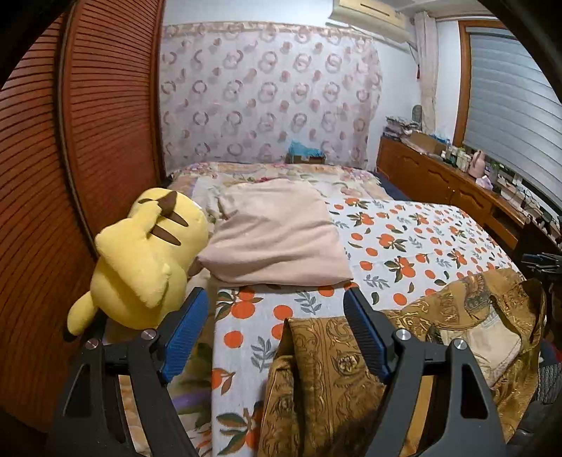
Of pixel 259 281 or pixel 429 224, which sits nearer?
pixel 259 281

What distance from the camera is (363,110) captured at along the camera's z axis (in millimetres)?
1789

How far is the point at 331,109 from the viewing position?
178.5 centimetres

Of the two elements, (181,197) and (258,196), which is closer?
(258,196)

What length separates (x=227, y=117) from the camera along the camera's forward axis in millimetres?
1770

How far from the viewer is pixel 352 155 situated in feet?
6.716

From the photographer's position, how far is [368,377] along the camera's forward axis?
134 mm

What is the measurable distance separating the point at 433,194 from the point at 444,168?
235mm

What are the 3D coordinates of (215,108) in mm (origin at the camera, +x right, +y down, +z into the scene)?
(-556, -1197, 1708)

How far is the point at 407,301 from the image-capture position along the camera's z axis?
22.4 centimetres

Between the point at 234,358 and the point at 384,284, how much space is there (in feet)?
0.642

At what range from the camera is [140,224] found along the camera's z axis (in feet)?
1.270

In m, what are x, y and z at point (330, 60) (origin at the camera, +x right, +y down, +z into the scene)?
(0.507, -1.657, 1.492)

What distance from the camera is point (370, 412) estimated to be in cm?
11.0

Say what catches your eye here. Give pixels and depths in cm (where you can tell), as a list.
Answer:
- folded pink cloth [278, 236]: 26.2 cm
- louvered wooden door [88, 141]
- yellow plush toy [148, 253]: 36.2 cm
- golden-brown patterned garment [457, 316]

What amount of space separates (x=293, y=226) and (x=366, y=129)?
7.059 feet

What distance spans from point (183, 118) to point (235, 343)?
2.152 metres

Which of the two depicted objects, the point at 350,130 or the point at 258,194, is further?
the point at 350,130
